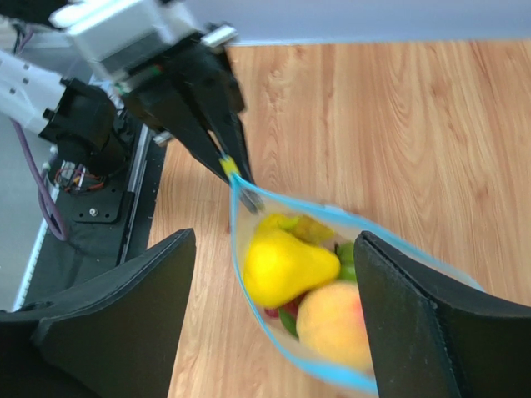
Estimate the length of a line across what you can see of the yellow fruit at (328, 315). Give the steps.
Physical size: about 6.2 cm
Opposite edges: (323, 286), (338, 363)
Size in the image = sqrt((338 - 323)^2 + (363 - 286)^2) = 78 px
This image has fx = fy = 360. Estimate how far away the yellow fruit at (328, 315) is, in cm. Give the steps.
Depth = focal length * physical size / size in the image = 360 * 6.2 / 78 = 28.6 cm
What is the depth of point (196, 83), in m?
0.21
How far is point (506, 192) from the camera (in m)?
0.49
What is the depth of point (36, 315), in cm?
6.4
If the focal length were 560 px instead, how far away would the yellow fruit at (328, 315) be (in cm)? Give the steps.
Depth = focal length * physical size / size in the image = 560 * 6.2 / 78 = 44.5 cm
